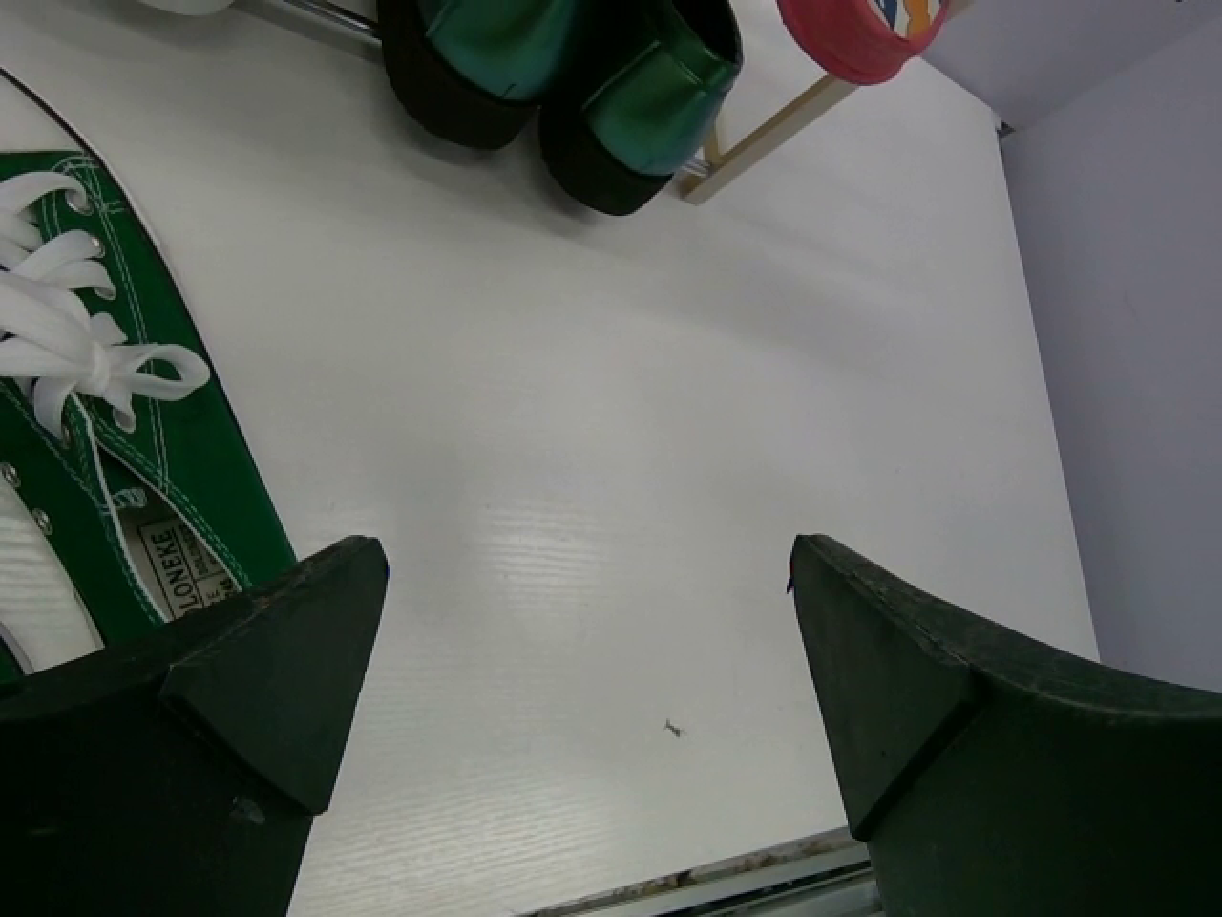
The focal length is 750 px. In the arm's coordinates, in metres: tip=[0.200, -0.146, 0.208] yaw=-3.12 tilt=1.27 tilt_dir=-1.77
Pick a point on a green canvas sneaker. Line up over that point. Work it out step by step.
Green canvas sneaker: pixel (96, 564)
Spot straight below the gripper: (322, 632)
Offset right in the picture ≈ -0.082 m
Offset up in the picture ≈ 0.013 m
Picture right, in the arm's axes = (cos(yaw), sin(yaw)) = (cos(-3.12), sin(-3.12)) = (-1.000, -0.022)
Picture up, in the arm's axes = (-sin(yaw), cos(yaw)) = (0.022, -1.000)
Move = offset right × picture right + offset up × picture up = -0.082 × (-1.000, -0.022) + 0.013 × (0.022, -1.000) = (0.082, -0.011) m
New position = tip + move = (0.200, -0.146) + (0.082, -0.011) = (0.282, -0.157) m
Distance to move = √(0.082² + (-0.011)²) = 0.083 m
Already lined up (within 0.02 m)? 0.083 ≥ 0.02, so no
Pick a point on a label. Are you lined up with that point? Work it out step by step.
Label: pixel (193, 581)
Spot straight below the gripper: (322, 632)
Offset right in the picture ≈ -0.052 m
Offset up in the picture ≈ 0.014 m
Picture right, in the arm's axes = (cos(yaw), sin(yaw)) = (cos(-3.12), sin(-3.12)) = (-1.000, -0.022)
Picture up, in the arm's axes = (-sin(yaw), cos(yaw)) = (0.022, -1.000)
Move = offset right × picture right + offset up × picture up = -0.052 × (-1.000, -0.022) + 0.014 × (0.022, -1.000) = (0.052, -0.013) m
New position = tip + move = (0.200, -0.146) + (0.052, -0.013) = (0.252, -0.159) m
Distance to move = √(0.052² + (-0.013)²) = 0.054 m
Lined up (within 0.02 m)? 0.054 ≥ 0.02, so no
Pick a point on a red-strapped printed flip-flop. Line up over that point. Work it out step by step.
Red-strapped printed flip-flop: pixel (860, 39)
Spot straight below the gripper: (322, 632)
Offset right in the picture ≈ 0.121 m
Offset up in the picture ≈ 0.207 m
Picture right, in the arm's axes = (cos(yaw), sin(yaw)) = (cos(-3.12), sin(-3.12)) = (-1.000, -0.022)
Picture up, in the arm's axes = (-sin(yaw), cos(yaw)) = (0.022, -1.000)
Move = offset right × picture right + offset up × picture up = 0.121 × (-1.000, -0.022) + 0.207 × (0.022, -1.000) = (-0.116, -0.210) m
New position = tip + move = (0.200, -0.146) + (-0.116, -0.210) = (0.084, -0.356) m
Distance to move = √((-0.116)² + (-0.210)²) = 0.240 m
Already lined up (within 0.02 m)? 0.240 ≥ 0.02, so no
